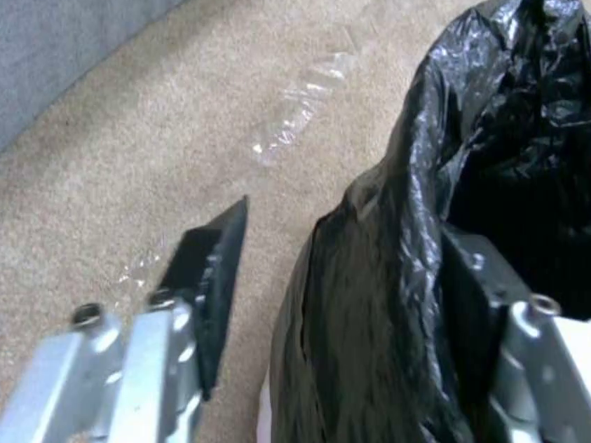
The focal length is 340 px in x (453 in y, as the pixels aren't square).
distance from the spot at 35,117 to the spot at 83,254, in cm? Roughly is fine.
Estimated: 12 centimeters.

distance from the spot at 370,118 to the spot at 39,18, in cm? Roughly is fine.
Estimated: 40 centimeters.

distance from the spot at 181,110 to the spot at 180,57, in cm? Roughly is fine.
Estimated: 6 centimeters.

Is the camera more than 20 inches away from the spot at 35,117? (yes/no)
no

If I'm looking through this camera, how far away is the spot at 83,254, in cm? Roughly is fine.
32 centimeters from the camera.

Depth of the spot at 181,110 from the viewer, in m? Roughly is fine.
About 0.41 meters from the camera.

